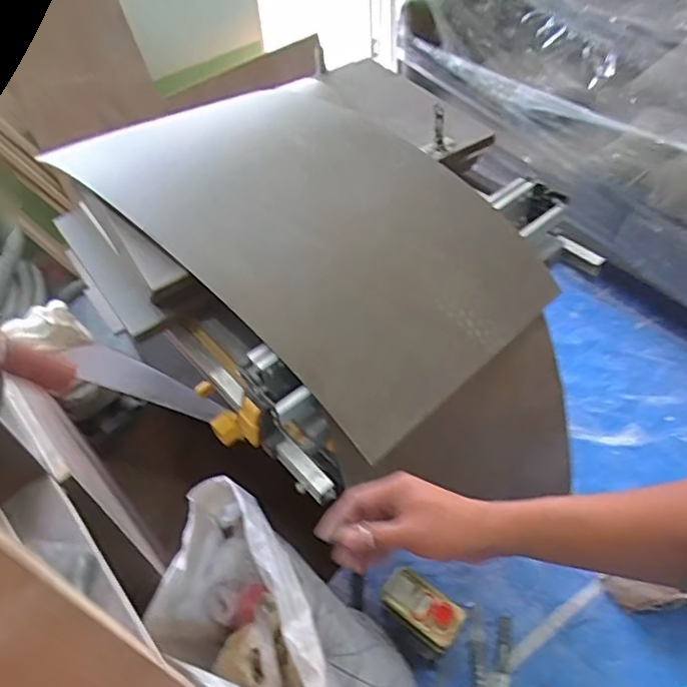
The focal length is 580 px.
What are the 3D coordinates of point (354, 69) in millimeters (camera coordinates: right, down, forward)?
(20, -528, 1110)

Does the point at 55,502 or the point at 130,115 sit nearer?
the point at 55,502

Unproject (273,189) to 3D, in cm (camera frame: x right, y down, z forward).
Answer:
(-10.7, -23.7, 88.7)

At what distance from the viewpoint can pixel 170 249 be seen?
2.719 ft

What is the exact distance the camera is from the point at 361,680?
102.9cm

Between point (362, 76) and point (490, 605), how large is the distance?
1.243 metres

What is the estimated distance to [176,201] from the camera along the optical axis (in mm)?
904

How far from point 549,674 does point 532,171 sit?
1.480m

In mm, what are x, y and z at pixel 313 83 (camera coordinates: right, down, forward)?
(-57, -505, 1119)

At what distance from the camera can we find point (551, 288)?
3.043 ft

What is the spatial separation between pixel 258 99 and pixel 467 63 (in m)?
0.959

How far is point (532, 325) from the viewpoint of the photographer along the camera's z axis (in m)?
0.882

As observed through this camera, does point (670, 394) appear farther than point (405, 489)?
Yes

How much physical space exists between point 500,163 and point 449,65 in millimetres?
361

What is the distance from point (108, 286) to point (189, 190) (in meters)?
0.204

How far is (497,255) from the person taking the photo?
0.896 meters

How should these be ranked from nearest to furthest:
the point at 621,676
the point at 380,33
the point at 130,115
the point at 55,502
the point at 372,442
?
1. the point at 55,502
2. the point at 372,442
3. the point at 621,676
4. the point at 130,115
5. the point at 380,33

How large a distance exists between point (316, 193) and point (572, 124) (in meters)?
1.182

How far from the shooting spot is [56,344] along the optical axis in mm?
1496

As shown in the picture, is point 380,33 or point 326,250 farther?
point 380,33

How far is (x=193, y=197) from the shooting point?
909mm

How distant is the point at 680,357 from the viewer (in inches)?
73.22

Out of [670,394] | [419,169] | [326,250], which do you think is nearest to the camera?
[326,250]
